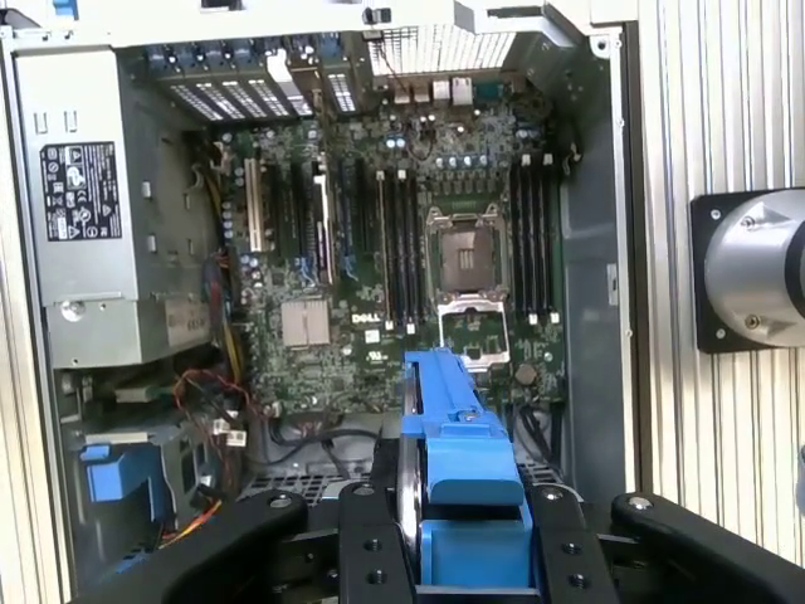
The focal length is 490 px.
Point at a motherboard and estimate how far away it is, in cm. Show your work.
Position in the image: (390, 232)
Edge pixels: (232, 261), (560, 240)
Size in the image = sqrt((560 - 232)^2 + (261 - 240)^2) = 329 px
Real size ≈ 31.4 cm
Depth = focal length * real size / size in the image = 490 * 31.4 / 329 = 46.8 cm
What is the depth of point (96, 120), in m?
0.323
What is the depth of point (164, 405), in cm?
40.8
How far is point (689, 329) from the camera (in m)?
0.502
